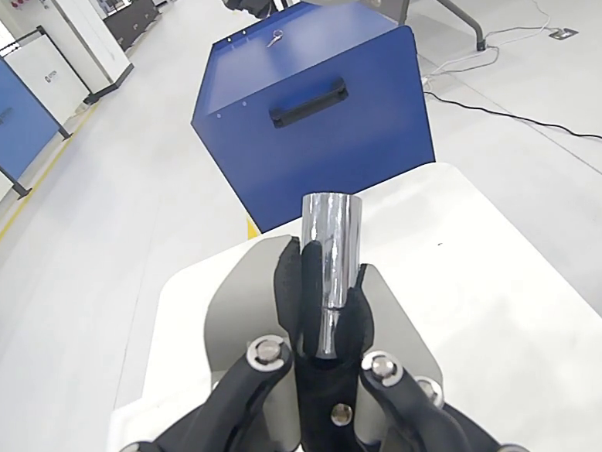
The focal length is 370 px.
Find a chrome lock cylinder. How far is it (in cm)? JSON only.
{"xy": [330, 260], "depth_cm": 10.7}
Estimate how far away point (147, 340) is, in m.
1.546
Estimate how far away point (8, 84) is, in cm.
391.2
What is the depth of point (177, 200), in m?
2.310
